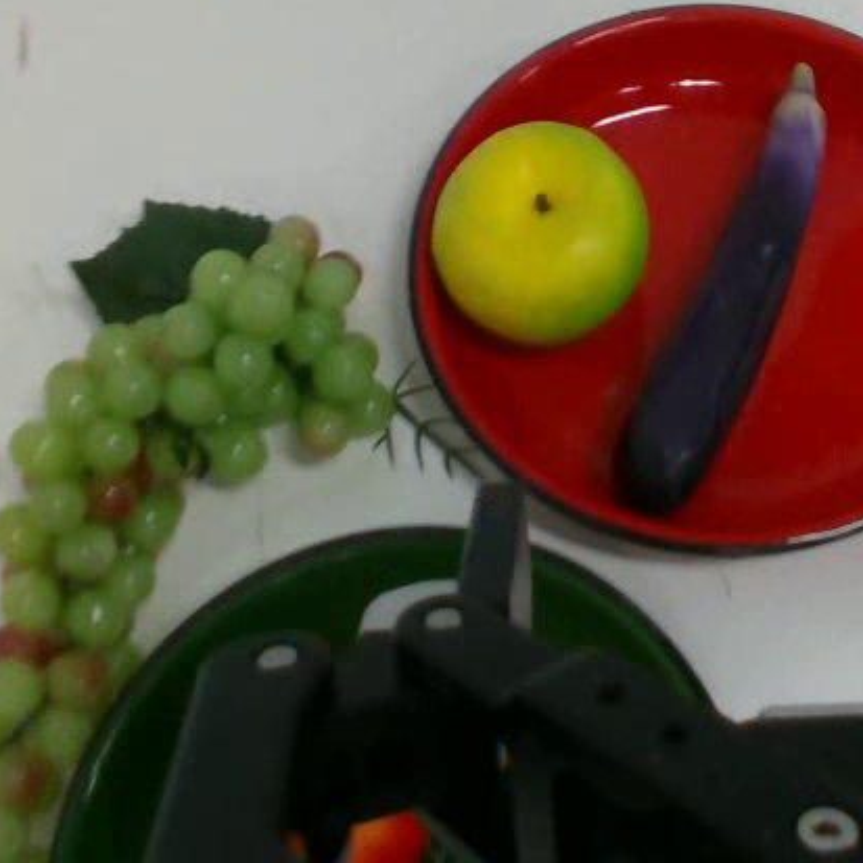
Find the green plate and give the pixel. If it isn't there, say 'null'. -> (347,592)
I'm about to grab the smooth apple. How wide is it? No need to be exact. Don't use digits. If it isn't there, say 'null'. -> Three inches.
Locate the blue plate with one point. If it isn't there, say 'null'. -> null
